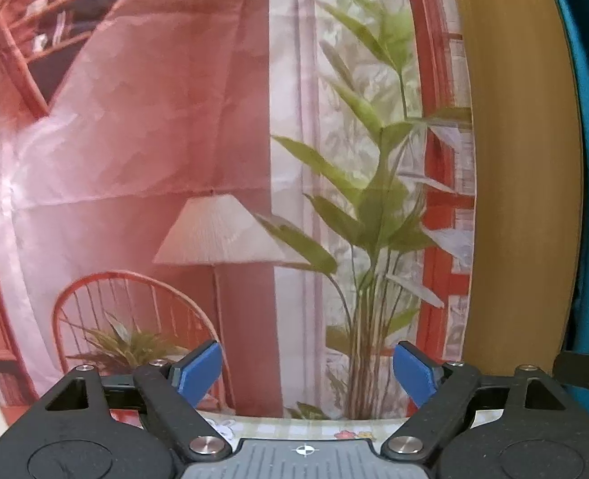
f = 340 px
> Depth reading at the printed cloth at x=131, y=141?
517 mm
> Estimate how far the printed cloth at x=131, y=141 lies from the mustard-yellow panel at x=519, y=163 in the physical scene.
705 mm
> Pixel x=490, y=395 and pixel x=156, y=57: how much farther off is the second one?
413 mm
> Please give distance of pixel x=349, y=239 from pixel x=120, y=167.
418 mm
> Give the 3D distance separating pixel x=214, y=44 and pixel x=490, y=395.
589 mm
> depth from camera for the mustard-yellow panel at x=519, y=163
523 mm
